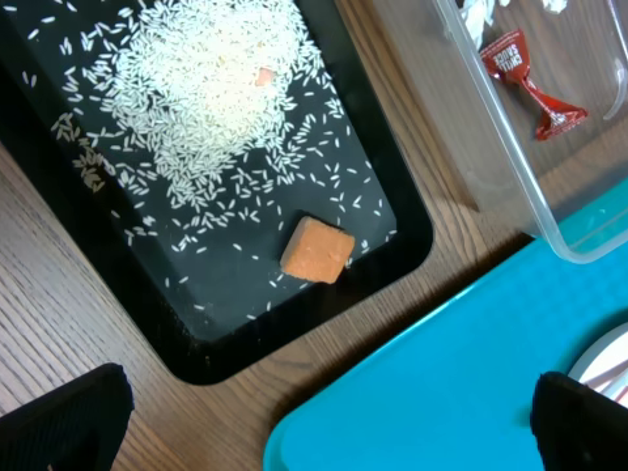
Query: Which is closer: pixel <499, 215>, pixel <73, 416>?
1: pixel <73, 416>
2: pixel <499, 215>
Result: 1
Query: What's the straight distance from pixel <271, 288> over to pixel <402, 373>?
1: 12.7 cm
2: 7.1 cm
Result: 1
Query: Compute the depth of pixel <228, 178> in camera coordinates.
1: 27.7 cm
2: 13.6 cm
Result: 1
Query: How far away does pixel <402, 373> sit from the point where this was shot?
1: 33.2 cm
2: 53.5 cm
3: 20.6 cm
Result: 1
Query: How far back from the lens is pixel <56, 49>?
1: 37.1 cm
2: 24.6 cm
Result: 2
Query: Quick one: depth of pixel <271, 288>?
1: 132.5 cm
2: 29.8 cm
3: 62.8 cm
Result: 2
